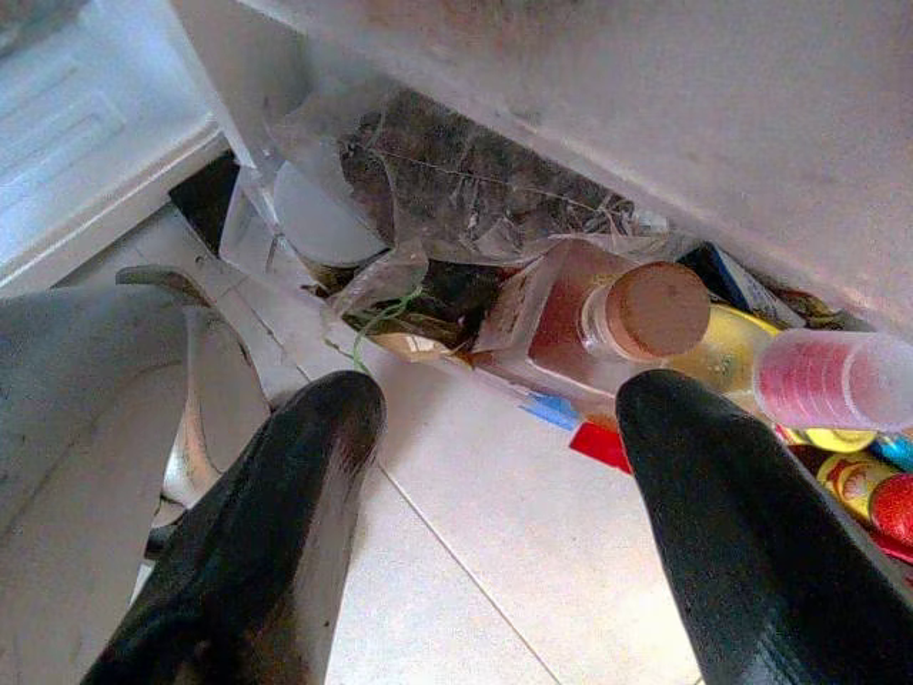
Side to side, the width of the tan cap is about 3.4 centimeters.
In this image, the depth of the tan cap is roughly 18.9 centimeters.
